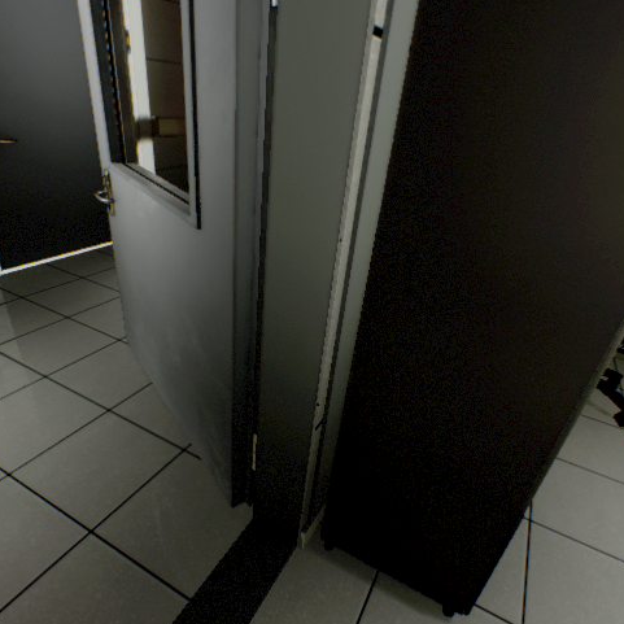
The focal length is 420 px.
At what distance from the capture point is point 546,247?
83 cm

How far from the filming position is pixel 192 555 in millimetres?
1457

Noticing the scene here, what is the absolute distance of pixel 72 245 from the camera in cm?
384

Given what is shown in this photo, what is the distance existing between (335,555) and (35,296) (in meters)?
2.87

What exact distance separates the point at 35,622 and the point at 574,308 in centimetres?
174

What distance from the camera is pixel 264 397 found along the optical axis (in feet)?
4.29

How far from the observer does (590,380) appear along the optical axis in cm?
87

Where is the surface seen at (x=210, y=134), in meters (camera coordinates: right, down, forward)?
(-0.27, -0.46, 1.12)

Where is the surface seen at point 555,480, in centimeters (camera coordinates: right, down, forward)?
(119, 83, 198)

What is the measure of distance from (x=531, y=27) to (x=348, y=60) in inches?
12.5

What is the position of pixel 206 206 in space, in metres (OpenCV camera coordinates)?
(-0.31, -0.30, 1.23)

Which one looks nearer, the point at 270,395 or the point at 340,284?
the point at 340,284

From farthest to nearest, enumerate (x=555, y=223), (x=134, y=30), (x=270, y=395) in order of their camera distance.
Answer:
(x=134, y=30) → (x=270, y=395) → (x=555, y=223)

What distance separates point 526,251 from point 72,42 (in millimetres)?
3990

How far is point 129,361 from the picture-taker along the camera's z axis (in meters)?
2.49

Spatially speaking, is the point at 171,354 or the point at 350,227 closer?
the point at 350,227

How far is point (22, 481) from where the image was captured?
1660mm

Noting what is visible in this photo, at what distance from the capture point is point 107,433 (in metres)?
1.95

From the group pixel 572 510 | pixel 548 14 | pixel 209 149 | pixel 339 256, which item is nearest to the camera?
pixel 548 14

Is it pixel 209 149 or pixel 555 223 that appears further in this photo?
pixel 209 149

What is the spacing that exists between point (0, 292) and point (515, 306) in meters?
3.54

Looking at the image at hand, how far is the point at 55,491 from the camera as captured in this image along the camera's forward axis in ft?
5.38

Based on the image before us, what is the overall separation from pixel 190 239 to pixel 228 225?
0.31 m
